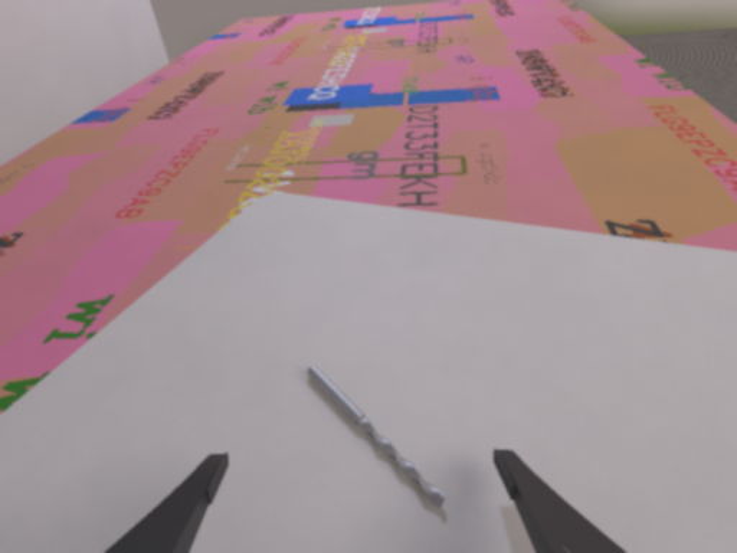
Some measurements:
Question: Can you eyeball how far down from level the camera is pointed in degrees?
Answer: 37 degrees

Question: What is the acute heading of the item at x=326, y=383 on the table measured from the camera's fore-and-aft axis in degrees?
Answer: 35 degrees

